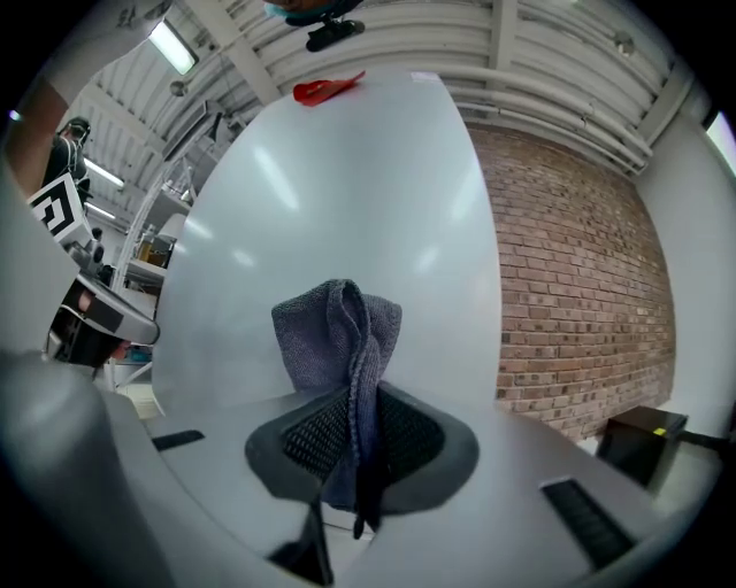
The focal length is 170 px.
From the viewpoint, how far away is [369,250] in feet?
0.470

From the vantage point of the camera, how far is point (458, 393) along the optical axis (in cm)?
10.7

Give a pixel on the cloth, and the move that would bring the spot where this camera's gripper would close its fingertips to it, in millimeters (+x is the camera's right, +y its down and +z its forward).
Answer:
[344, 343], offset (-6, -24, 0)

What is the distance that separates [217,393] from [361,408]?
0.172 m

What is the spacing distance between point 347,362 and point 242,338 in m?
0.120

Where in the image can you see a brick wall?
[575,287]

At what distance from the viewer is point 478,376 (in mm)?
107

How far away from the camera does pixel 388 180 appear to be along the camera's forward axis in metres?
0.157

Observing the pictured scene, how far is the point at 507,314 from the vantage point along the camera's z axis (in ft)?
2.041

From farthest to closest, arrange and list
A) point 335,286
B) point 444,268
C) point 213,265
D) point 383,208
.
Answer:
1. point 213,265
2. point 383,208
3. point 444,268
4. point 335,286

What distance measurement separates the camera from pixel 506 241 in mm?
679

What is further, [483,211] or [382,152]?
[382,152]

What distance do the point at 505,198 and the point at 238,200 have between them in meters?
1.154

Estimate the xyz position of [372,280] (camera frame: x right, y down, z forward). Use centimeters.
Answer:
(0.5, -1.4, 13.7)

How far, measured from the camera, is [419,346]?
120 mm

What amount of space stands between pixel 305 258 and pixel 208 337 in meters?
0.153

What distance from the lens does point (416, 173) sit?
0.153m

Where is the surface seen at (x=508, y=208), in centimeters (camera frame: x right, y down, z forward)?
(75.8, -47.6, 70.4)

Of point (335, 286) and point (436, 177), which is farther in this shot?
point (436, 177)
